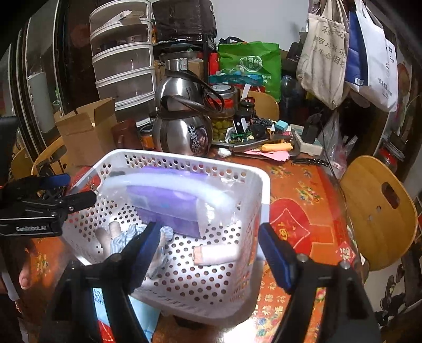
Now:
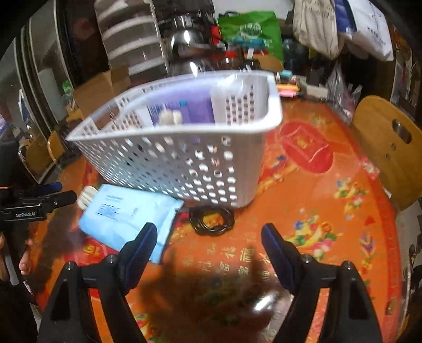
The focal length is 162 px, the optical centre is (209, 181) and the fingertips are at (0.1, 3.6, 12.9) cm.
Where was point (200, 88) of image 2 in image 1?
[185, 194]
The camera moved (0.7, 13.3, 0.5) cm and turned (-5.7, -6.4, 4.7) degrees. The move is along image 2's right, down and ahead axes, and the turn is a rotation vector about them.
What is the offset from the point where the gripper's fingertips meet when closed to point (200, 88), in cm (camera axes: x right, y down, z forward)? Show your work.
Same point in image 1: (185, 194)
Lens distortion: too large to triangulate
Estimated depth ≈ 20.7 cm
Right of the camera ≈ -1.3 cm
Down from the camera ≈ -13.5 cm
Offset = (right, down, depth) - fingertips = (-1.3, -13.5, 20.7) - (0.1, 3.6, 12.9) = (-1.4, -17.1, 7.8) cm
Between the fingers? no
